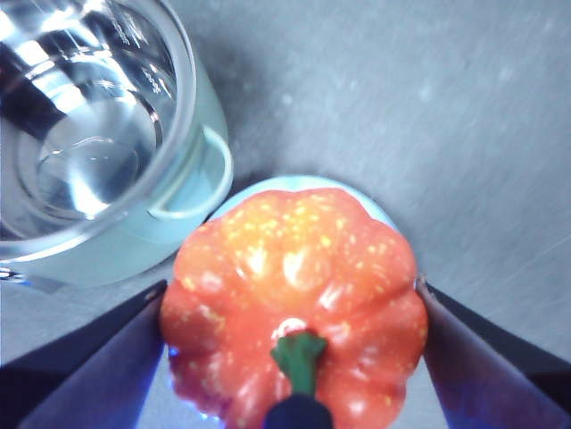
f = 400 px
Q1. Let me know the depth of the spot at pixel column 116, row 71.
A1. roughly 386 mm

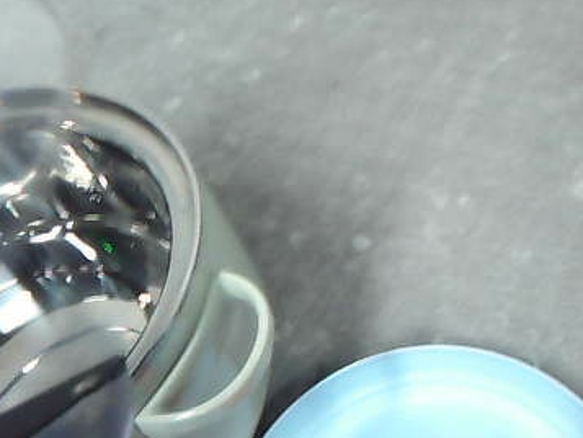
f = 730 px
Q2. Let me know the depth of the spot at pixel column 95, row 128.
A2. roughly 402 mm

